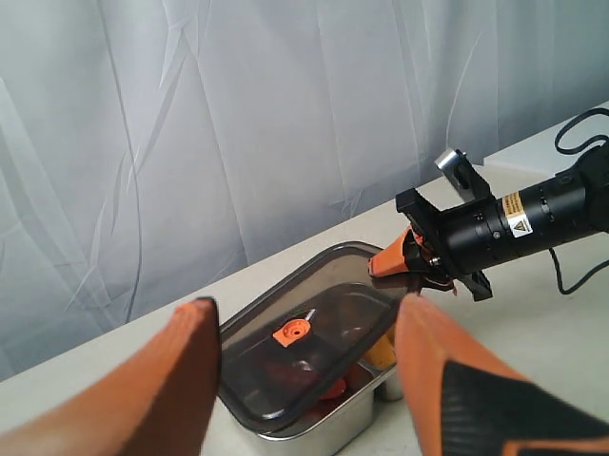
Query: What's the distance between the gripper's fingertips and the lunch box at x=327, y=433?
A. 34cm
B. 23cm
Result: A
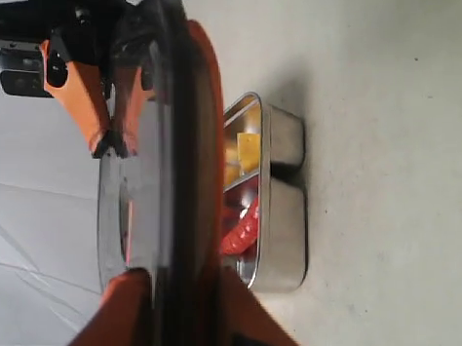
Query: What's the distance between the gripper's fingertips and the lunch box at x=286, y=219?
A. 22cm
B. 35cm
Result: B
